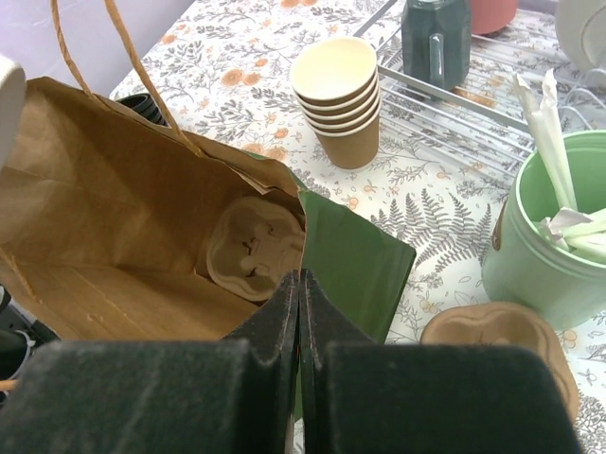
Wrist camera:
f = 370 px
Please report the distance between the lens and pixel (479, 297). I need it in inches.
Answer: Approximately 14.6 inches.
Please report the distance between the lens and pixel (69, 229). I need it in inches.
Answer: Approximately 10.6 inches.
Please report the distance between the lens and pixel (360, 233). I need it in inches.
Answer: Approximately 8.3 inches.
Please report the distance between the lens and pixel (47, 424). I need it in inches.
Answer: Approximately 1.2 inches.
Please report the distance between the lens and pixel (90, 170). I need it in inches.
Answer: Approximately 10.7 inches.
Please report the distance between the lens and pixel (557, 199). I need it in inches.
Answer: Approximately 11.2 inches.
